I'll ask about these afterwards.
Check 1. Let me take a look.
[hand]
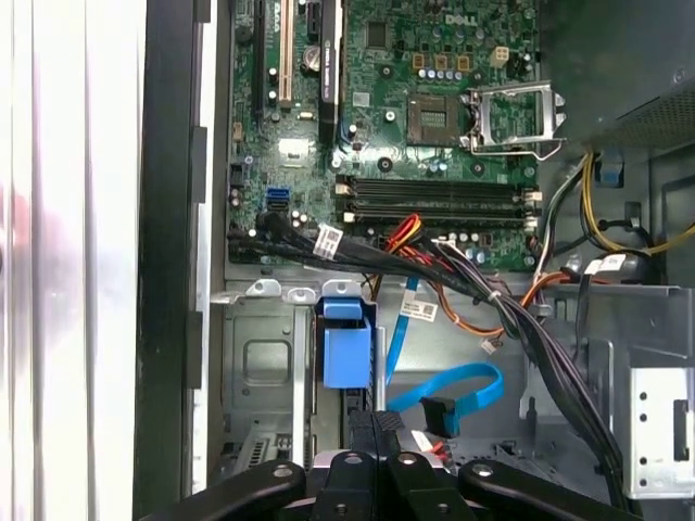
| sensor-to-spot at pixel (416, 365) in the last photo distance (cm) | 35.1 |
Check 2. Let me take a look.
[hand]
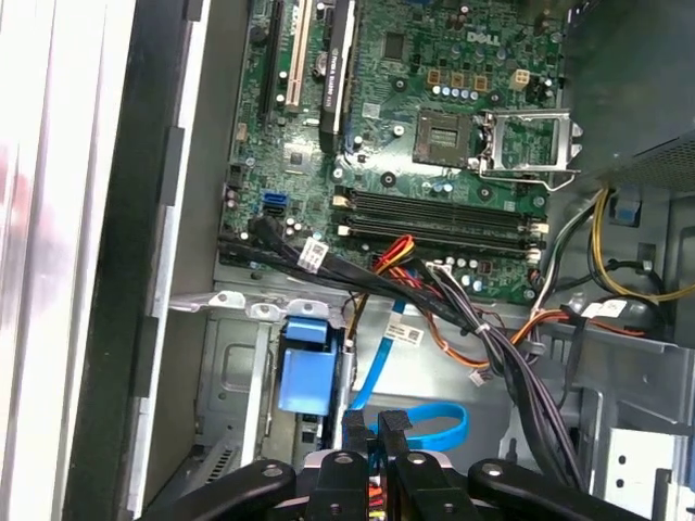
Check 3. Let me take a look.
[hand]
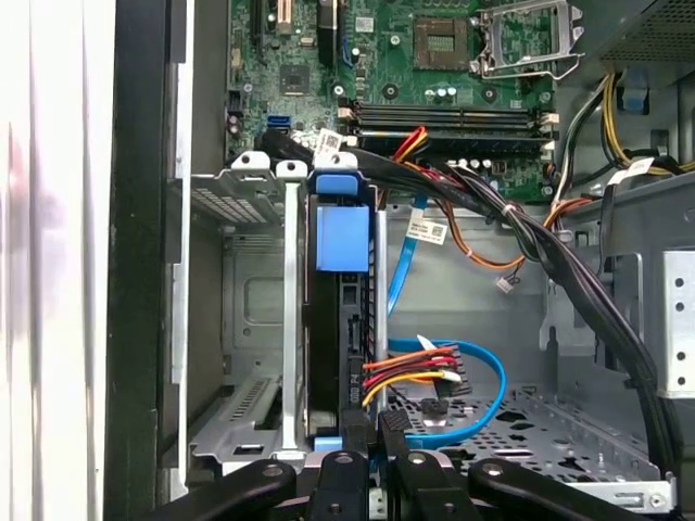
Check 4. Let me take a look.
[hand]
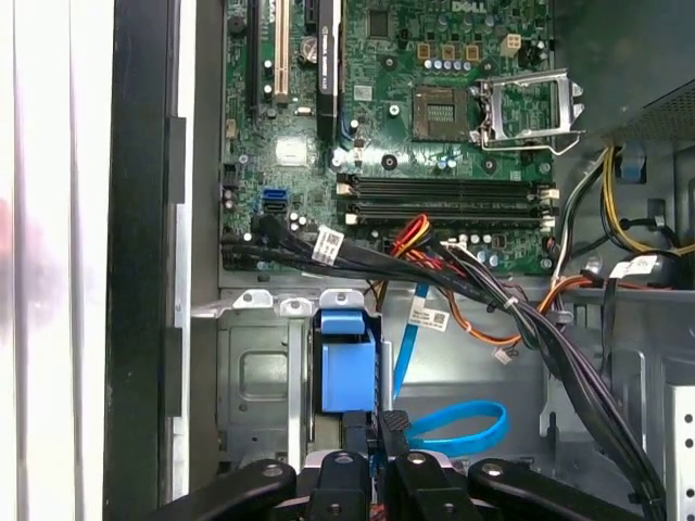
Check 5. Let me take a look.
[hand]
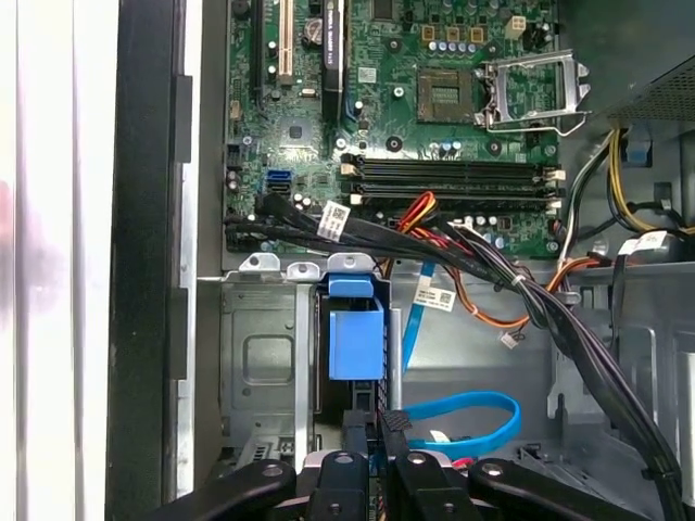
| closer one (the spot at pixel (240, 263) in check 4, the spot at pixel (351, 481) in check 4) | spot at pixel (351, 481) in check 4 |
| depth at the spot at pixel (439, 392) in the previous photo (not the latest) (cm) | 32.8 |
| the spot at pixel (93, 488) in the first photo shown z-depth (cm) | 33.2 |
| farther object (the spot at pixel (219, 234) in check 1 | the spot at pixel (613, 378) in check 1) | spot at pixel (219, 234) in check 1 |
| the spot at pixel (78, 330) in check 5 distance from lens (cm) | 31.0 |
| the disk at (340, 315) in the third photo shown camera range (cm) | 17.7 |
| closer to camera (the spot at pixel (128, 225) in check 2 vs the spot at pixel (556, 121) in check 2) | spot at pixel (128, 225) in check 2 |
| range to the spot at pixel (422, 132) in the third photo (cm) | 25.6 |
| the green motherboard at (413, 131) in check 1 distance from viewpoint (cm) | 33.8 |
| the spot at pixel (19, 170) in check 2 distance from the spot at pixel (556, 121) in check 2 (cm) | 41.8 |
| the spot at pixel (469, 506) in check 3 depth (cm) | 8.9 |
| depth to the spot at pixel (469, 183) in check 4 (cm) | 31.1 |
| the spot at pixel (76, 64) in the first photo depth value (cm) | 33.6 |
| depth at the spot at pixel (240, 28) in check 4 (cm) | 30.5 |
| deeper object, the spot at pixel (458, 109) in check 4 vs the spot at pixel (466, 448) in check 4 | spot at pixel (458, 109) in check 4 |
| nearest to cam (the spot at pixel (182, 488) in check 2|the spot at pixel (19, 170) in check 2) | spot at pixel (182, 488) in check 2 |
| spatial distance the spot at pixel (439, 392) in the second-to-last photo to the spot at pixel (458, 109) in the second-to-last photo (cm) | 21.3 |
